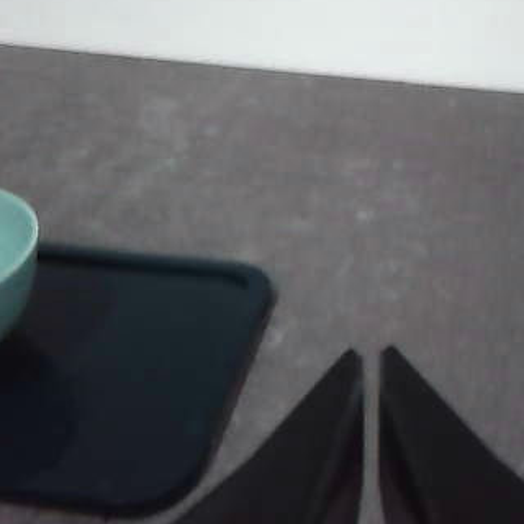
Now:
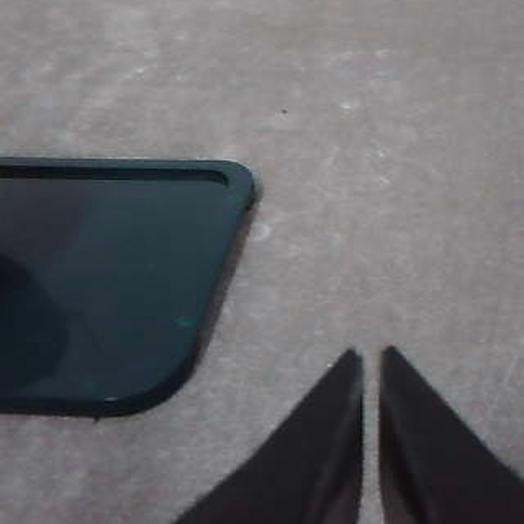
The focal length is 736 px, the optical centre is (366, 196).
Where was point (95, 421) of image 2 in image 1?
[105, 521]
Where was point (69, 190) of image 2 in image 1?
[95, 281]
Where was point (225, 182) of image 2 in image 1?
[243, 286]
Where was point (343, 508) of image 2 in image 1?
on the gripper
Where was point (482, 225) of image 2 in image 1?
[485, 350]
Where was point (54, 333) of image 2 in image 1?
[72, 427]
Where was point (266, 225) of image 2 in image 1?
[279, 331]
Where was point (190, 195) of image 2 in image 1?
[210, 296]
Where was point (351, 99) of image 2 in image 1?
[367, 209]
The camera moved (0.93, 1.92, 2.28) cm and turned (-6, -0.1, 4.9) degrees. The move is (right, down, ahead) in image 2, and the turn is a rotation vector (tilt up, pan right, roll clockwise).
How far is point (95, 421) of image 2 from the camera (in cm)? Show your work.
Same point in image 1: (105, 521)
Lens distortion: small
Corrected for the turn = (105, 521) rotated by (6, 0.1, -4.9) degrees = (141, 452)
Parallax in x = 141 - 95 = 46 px
Pixels from centre = 141 - 366 = -225 px
Depth = (focal length × move right - pixels from centre × move ahead) / parallax = (736 × 0.93 - (-225) × 2.28) / 46 = (684.48 - (-513)) / 46 = 1197.48 / 46 = 26.0 cm
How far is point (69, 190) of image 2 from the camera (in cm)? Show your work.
Same point in image 1: (95, 281)
Lens distortion: small
Corrected for the turn = (95, 281) rotated by (6, 0.1, -4.9) degrees = (104, 226)
Parallax in y = 226 - 190 = 36 px
Pixels from centre = 226 - 196 = 30 px
Depth = (focal length × move down - pixels from centre × move ahead) / parallax = (736 × 1.92 - 30 × 2.28) / 36 = (1413.12 - 68.4) / 36 = 1344.72 / 36 = 37.4 cm
